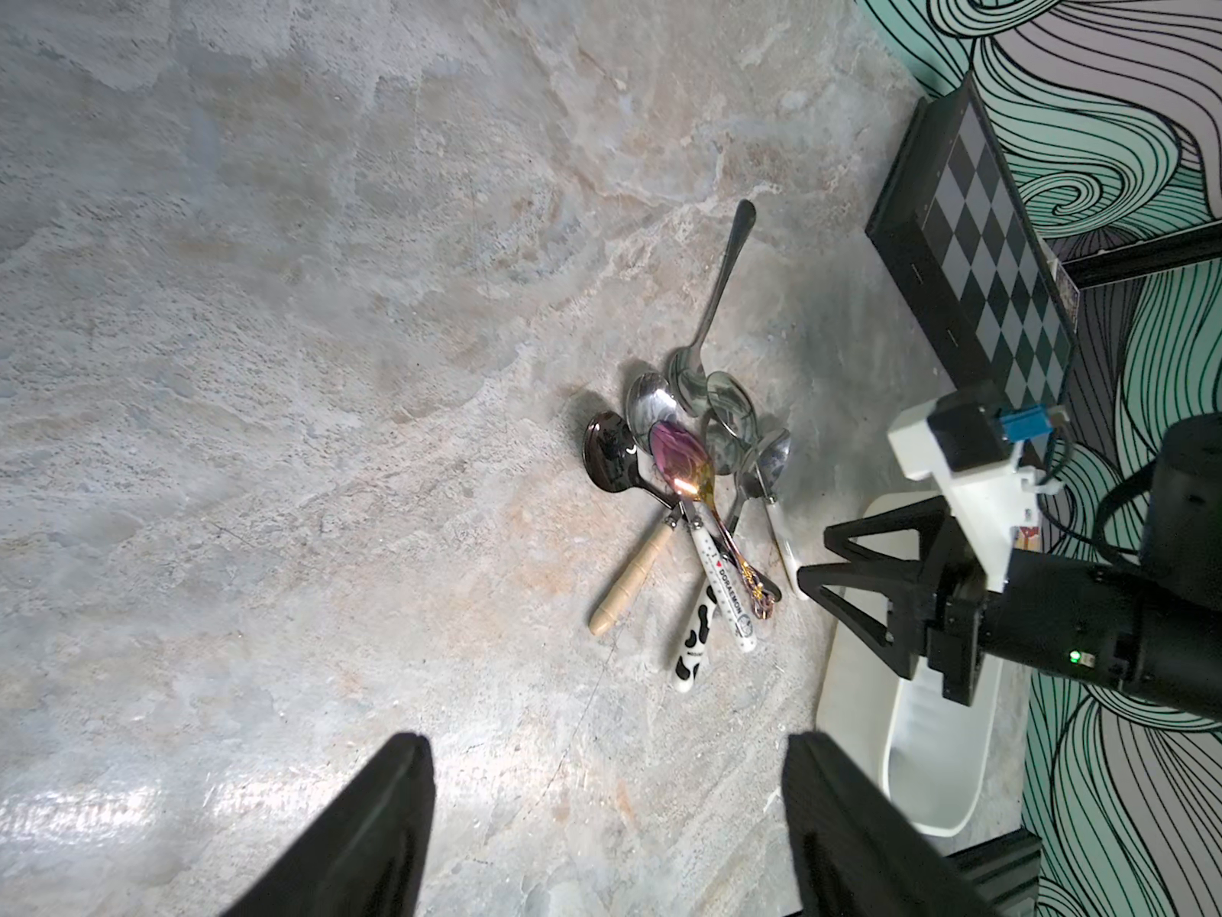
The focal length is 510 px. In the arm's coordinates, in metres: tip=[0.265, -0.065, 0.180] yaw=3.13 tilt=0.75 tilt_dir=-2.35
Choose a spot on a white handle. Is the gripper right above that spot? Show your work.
White handle: at (774, 507)
Spot straight below the gripper: (409, 598)
Gap right in the image ≈ 0.254 m
Gap up in the image ≈ 0.034 m
Image right, in the arm's axes = (cos(yaw), sin(yaw)) = (cos(3.13), sin(3.13)) = (-1.000, 0.012)
Image up, in the arm's axes = (-sin(yaw), cos(yaw)) = (-0.012, -1.000)
Move = gap right · image right + gap up · image up = 0.254 · (-1.000, 0.012) + 0.034 · (-0.012, -1.000) = (-0.254, -0.031) m
Target = tip + move = (0.265, -0.065) + (-0.254, -0.031) = (0.011, -0.096) m
Distance to move = √((-0.254)² + (-0.031)²) = 0.256 m
Lined up (within 0.02 m)? 0.256 ≥ 0.02, so no
